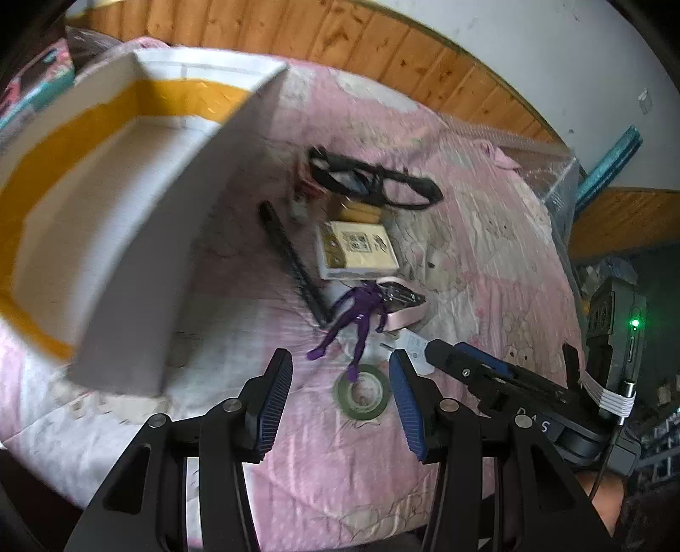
Looking at this photo, what's the depth of the surface at (279, 364), in mm? Answer in a sentence. -> It's roughly 101 millimeters from the lens.
farther from camera: the surface at (245, 76) or the surface at (505, 318)? Answer in a sentence. -> The farther one is the surface at (505, 318).
i need the depth for the surface at (220, 144)
I need it in mm. Tell me briefly. -> About 143 millimeters.
From where the camera stands, is the surface at (434, 162) or the surface at (459, 383) closer? Tell me briefly. -> The surface at (459, 383), I think.
From where this photo was taken, how far away is the surface at (343, 486), in mm? Tell me briefly. -> 169 millimeters, roughly.
